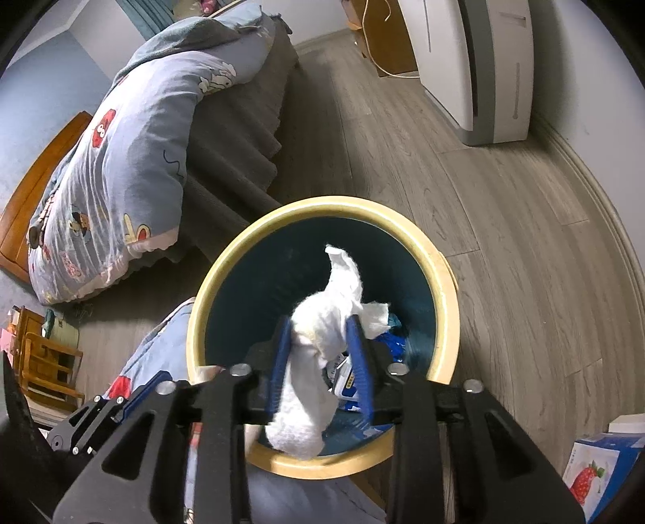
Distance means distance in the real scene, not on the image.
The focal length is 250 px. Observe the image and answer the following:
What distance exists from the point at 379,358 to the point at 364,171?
0.62 meters

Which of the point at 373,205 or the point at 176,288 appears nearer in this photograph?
the point at 373,205

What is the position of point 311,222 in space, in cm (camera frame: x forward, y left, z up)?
(26.2, 0.9, 4.4)

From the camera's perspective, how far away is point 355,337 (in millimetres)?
99

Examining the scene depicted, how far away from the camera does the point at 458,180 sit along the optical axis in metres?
0.50

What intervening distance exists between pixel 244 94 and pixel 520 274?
72.6 cm

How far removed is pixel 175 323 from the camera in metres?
0.29

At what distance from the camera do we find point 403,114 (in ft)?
2.26

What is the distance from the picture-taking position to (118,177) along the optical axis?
0.21 meters

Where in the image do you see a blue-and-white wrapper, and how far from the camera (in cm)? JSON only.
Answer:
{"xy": [347, 383], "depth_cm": 30.0}

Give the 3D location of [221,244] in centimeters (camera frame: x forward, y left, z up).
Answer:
(44.4, 18.5, 3.7)

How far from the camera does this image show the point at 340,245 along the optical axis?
28.1 centimetres

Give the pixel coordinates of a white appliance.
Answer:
(480, 69)

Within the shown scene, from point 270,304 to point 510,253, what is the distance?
1.489ft

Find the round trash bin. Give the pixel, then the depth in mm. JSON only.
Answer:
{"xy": [442, 266], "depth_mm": 170}

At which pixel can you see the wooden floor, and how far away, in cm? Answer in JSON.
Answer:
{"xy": [504, 226], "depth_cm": 41.0}

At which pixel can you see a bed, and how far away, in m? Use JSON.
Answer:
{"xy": [133, 161], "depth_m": 0.205}

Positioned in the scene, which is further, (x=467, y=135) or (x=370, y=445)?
(x=467, y=135)

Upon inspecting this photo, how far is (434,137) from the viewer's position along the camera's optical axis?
1.939 ft

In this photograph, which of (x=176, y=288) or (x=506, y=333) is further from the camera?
(x=176, y=288)

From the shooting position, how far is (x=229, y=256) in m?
0.27

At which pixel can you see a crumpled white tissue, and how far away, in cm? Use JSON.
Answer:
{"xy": [323, 335], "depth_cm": 12.4}

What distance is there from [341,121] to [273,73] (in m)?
0.34
